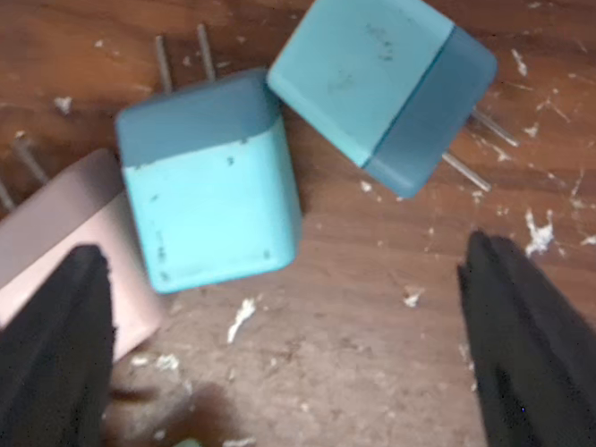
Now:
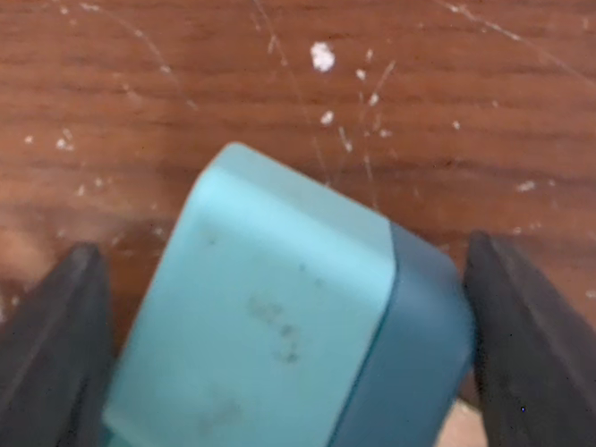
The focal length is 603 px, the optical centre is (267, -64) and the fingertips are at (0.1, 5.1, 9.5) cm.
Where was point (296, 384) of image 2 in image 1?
[389, 72]
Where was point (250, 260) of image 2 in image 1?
[371, 2]
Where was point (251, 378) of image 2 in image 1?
[362, 66]
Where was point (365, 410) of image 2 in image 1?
[426, 94]
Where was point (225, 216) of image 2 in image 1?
out of view
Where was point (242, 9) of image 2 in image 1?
out of view
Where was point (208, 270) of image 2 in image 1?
[344, 6]
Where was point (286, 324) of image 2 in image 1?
[387, 40]
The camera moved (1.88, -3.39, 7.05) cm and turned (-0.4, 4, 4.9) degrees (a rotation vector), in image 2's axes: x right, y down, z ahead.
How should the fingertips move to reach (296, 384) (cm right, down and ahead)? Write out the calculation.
In image 1: (389, 72)
Lens distortion: small
With the camera's turn undone = (389, 72) rotated by (0.4, -4, -4.9) degrees = (356, 57)
Disparity in y = 57 − 384 = -327 px
Pixels from centre = 57 − (-64) = 121 px
Depth = (focal length × move down − pixels from centre × move ahead) ÷ disparity = (603 × (-3.39) − 121 × 7.05) ÷ (-327) = (-2044.17 − 853.05) ÷ (-327) = -2897.22 ÷ (-327) = 8.9 cm
Right of the camera ≈ 0.4 cm
Down from the camera ≈ 6.2 cm
Offset = (right, down, depth) − fingertips = (0.4, 6.2, 8.9) − (0.1, 5.1, 9.5) = (0.3, 1.1, -0.6) cm
Between the fingers? yes
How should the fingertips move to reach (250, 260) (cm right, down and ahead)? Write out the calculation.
In image 1: (371, 2)
Lens distortion: small
With the camera's turn undone = (371, 2) rotated by (0.4, -4, -4.9) degrees = (333, -10)
Disparity in y = -10 − 260 = -270 px
Pixels from centre = -10 − (-64) = 54 px
Depth = (focal length × move down − pixels from centre × move ahead) ÷ disparity = (603 × (-3.39) − 54 × 7.05) ÷ (-270) = (-2044.17 − 380.7) ÷ (-270) = -2424.87 ÷ (-270) = 9.0 cm
Right of the camera ≈ -0.3 cm
Down from the camera ≈ 4.5 cm
Offset = (right, down, depth) − fingertips = (-0.3, 4.5, 9.0) − (0.1, 5.1, 9.5) = (-0.4, -0.6, -0.5) cm
Between the fingers? yes
